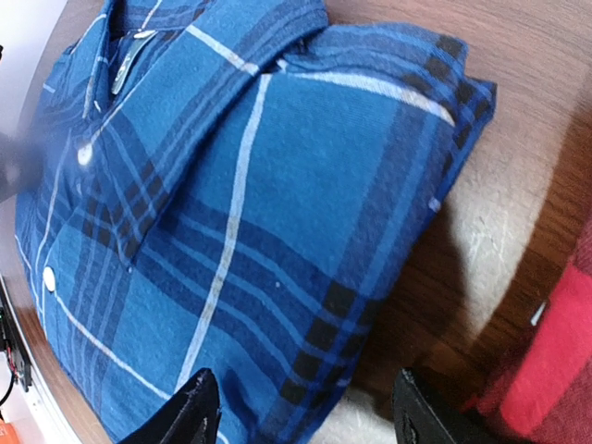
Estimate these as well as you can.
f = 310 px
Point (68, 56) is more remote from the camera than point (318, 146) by 0.08 m.
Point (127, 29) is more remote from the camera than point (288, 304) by 0.06 m.
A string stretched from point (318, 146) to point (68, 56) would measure 0.20 m.
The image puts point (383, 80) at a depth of 0.06 m.
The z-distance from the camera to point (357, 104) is 0.06 m.
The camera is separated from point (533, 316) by 0.08 m.
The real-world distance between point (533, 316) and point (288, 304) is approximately 0.08 m.
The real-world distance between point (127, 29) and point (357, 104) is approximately 0.15 m.
